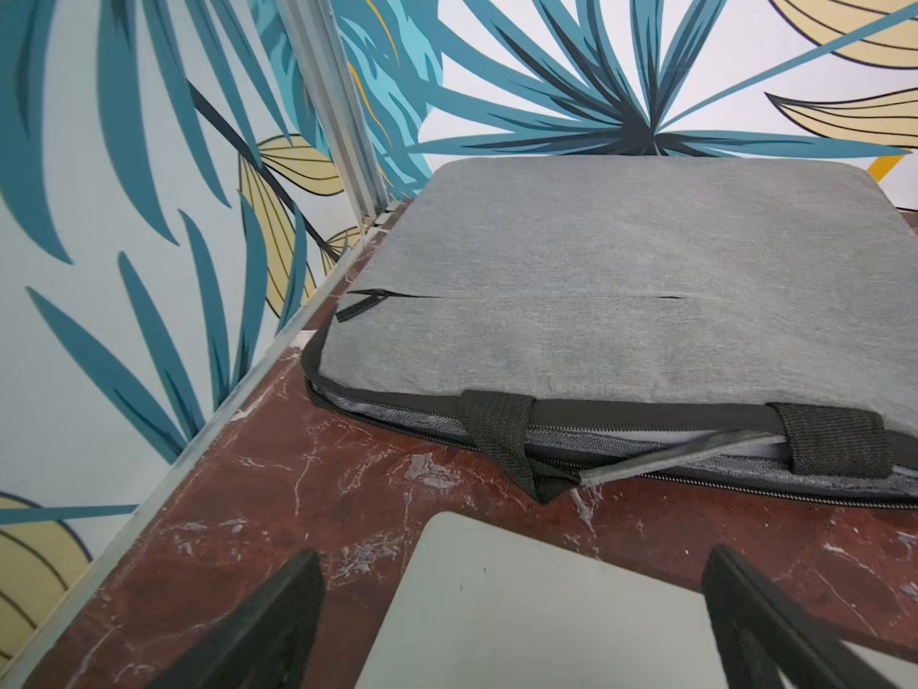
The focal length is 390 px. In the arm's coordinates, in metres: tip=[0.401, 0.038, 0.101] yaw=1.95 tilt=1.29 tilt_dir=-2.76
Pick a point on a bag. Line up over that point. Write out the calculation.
Bag: pixel (706, 321)
Going straight down, the gripper lands at: (518, 644)
Error right in the picture ~ 0.103 m
Error up in the picture ~ 0.120 m
Picture right, in the arm's axes = (cos(yaw), sin(yaw)) = (cos(1.95), sin(1.95)) = (-0.370, 0.929)
Picture up, in the arm's axes = (-sin(yaw), cos(yaw)) = (-0.929, -0.370)
Move = error right * picture right + error up * picture up = 0.103 * (-0.370, 0.929) + 0.120 * (-0.929, -0.370) = (-0.150, 0.051) m
New position = tip + move = (0.401, 0.038) + (-0.150, 0.051) = (0.251, 0.089) m
Length of the move = sqrt((-0.150)**2 + 0.051**2) = 0.158 m
Lined up already (within 0.02 m)? 0.158 >= 0.02, so no
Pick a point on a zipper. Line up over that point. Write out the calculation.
Zipper: pixel (695, 482)
Going straight down, the gripper lands at: (518, 644)
Error right in the picture ~ 0.090 m
Error up in the picture ~ 0.061 m
Picture right, in the arm's axes = (cos(yaw), sin(yaw)) = (cos(1.95), sin(1.95)) = (-0.370, 0.929)
Picture up, in the arm's axes = (-sin(yaw), cos(yaw)) = (-0.929, -0.370)
Move = error right * picture right + error up * picture up = 0.090 * (-0.370, 0.929) + 0.061 * (-0.929, -0.370) = (-0.090, 0.061) m
New position = tip + move = (0.401, 0.038) + (-0.090, 0.061) = (0.311, 0.099) m
Length of the move = sqrt((-0.090)**2 + 0.061**2) = 0.109 m
Lined up already (within 0.02 m)? 0.109 >= 0.02, so no
